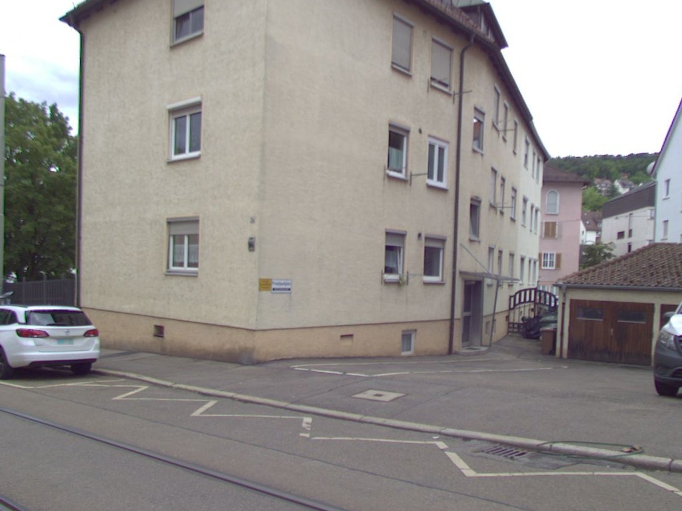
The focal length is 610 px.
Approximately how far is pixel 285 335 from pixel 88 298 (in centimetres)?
785

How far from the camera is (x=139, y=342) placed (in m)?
16.2

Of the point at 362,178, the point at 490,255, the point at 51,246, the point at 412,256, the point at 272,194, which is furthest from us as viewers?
the point at 51,246

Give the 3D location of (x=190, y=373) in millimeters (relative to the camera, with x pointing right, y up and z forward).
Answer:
(-3023, -2319, 12159)

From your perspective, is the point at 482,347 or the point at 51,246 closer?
the point at 482,347

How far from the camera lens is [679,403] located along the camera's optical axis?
762 centimetres

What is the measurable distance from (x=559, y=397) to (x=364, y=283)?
25.4 feet

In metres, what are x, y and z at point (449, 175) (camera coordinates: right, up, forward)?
(3.30, 2.38, 18.57)

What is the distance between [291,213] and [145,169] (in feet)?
16.1

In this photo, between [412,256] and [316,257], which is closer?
[316,257]

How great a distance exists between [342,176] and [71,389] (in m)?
7.66

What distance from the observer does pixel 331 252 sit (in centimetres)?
1466

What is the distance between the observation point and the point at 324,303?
14459mm

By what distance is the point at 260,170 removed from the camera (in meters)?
13.1

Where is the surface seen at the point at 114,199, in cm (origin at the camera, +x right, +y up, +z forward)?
(-637, 152, 1733)

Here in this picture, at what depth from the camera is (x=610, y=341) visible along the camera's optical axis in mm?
19564

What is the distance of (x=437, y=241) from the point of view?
18186mm

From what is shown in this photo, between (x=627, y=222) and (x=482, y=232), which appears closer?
(x=482, y=232)

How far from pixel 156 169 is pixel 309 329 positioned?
19.2ft

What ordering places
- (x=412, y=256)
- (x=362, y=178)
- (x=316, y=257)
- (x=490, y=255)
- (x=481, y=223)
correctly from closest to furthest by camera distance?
(x=316, y=257)
(x=362, y=178)
(x=412, y=256)
(x=481, y=223)
(x=490, y=255)

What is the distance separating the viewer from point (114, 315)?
17155 millimetres

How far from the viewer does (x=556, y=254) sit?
55.7 metres

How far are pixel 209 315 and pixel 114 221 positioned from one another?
518 cm
